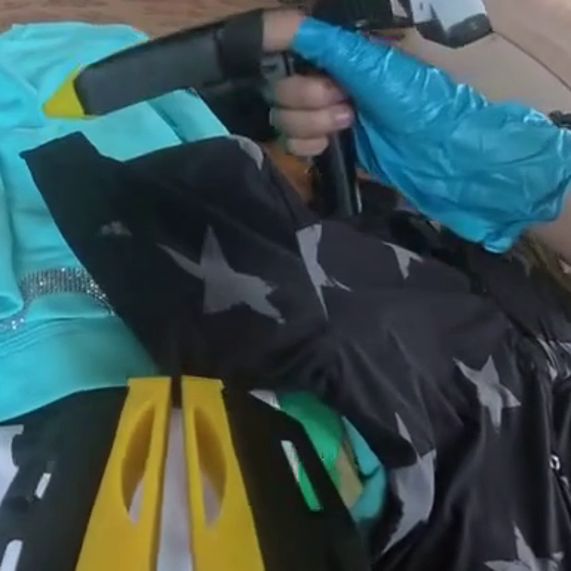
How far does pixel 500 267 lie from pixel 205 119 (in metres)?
0.416

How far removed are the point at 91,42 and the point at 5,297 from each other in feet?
1.253

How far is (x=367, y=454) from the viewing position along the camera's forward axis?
0.843ft

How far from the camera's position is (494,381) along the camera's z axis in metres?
0.400

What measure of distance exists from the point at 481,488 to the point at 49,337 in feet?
1.093

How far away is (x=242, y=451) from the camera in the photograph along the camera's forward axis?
0.089m

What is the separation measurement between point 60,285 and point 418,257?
1.269 ft

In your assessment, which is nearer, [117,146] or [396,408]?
[396,408]

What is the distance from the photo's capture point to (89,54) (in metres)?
0.405

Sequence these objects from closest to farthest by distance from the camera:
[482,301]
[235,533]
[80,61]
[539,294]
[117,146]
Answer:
[235,533]
[117,146]
[80,61]
[482,301]
[539,294]

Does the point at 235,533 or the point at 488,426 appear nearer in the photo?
the point at 235,533

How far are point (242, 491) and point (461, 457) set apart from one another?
0.963ft

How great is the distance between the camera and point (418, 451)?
262 millimetres

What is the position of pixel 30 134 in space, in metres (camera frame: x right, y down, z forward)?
(-0.211, -0.143, 0.313)

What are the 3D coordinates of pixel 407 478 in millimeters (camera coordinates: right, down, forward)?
(85, 121, 254)

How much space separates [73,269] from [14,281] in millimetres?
37

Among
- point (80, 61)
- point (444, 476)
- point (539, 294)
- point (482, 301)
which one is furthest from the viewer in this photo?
point (539, 294)

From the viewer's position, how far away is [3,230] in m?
0.231

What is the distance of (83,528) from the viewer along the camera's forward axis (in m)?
0.062

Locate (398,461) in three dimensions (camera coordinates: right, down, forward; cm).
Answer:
(7.7, 10.9, 25.4)

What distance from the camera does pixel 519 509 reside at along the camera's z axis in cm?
30.3

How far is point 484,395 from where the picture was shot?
37.8 cm

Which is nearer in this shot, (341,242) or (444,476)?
(444,476)
